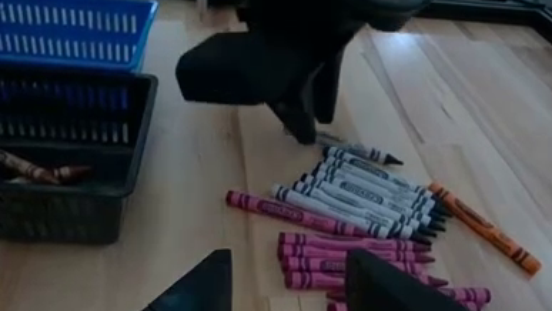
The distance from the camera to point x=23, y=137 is 299 mm.
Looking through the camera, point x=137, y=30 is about 377 mm away.
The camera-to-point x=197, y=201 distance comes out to 286 mm.
